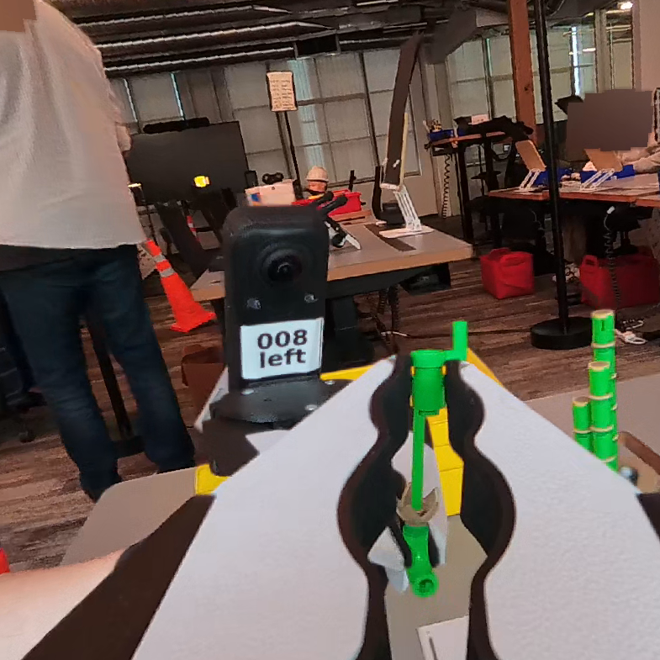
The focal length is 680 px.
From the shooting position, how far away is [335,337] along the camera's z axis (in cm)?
199.2

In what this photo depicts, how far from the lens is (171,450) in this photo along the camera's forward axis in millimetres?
2309

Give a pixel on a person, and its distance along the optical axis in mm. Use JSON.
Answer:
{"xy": [23, 155], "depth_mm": 1880}

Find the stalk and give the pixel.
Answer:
(418,447)

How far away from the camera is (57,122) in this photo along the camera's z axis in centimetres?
190.8

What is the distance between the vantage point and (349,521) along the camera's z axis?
0.090m

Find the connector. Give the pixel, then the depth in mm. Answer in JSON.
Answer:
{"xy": [427, 371], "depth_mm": 141}
